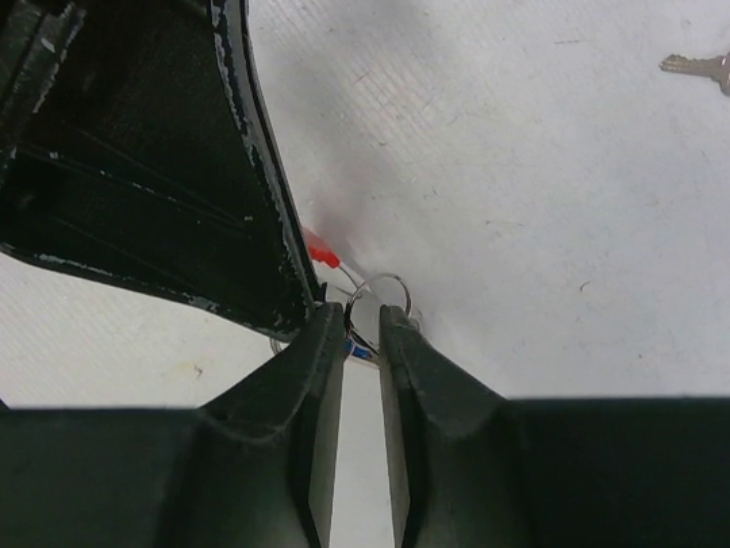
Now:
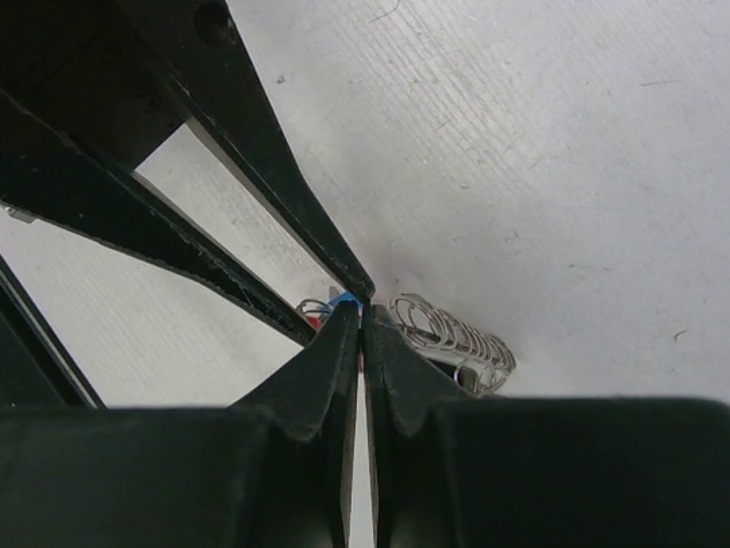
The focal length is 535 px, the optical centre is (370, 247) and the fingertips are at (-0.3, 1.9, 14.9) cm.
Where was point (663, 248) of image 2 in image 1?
[571, 204]
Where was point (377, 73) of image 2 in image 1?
[290, 20]
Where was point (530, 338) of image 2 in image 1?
[449, 294]
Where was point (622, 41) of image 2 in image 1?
out of view
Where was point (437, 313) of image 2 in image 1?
[358, 271]
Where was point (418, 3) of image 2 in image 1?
out of view
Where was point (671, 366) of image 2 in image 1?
[576, 314]
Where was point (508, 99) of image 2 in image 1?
[427, 53]
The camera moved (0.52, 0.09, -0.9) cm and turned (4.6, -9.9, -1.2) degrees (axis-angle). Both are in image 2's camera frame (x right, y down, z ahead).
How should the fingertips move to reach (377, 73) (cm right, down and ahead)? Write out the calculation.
In image 1: (290, 20)
Lens distortion: small, but the parallax is too slight for a reliable depth
Estimated depth ≈ 29.3 cm
Right of the camera = (x - centre x) · depth / focal length = (377 - 370) · 29.3 / 535 = 0.4 cm
Down from the camera = (y - centre y) · depth / focal length = (73 - 247) · 29.3 / 535 = -9.5 cm
From the fingertips = (right, down, depth) - fingertips = (0.4, -9.5, 29.3) - (-0.3, 1.9, 14.9) = (0.7, -11.4, 14.4) cm
Is that point where the fingertips would close? no
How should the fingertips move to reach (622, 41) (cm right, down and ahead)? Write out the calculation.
In image 1: out of view, so can't triangulate
Estimated depth ≈ 26.9 cm
Right of the camera ≈ 12.9 cm
Down from the camera ≈ -10.5 cm
From the fingertips = (right, down, depth) - fingertips = (12.9, -10.5, 26.9) - (-0.3, 1.9, 14.9) = (13.2, -12.4, 12.0) cm
Is that point where the fingertips would close? no
